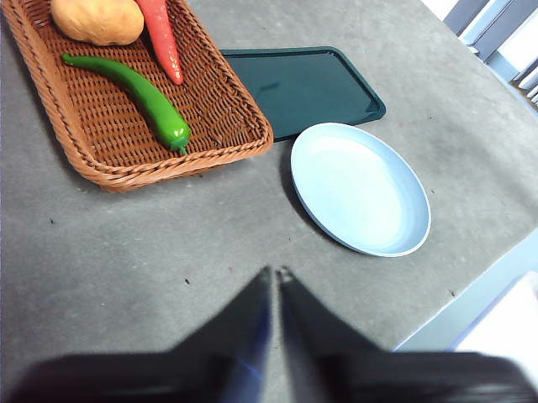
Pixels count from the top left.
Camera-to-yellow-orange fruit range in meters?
0.40
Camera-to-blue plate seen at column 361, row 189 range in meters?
0.50
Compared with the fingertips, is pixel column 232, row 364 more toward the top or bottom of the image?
bottom
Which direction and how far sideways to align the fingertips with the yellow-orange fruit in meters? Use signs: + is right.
-0.18
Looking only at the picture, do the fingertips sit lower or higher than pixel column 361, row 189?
lower
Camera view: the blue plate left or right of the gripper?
right
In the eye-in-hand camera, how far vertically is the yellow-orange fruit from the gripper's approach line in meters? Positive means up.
0.11
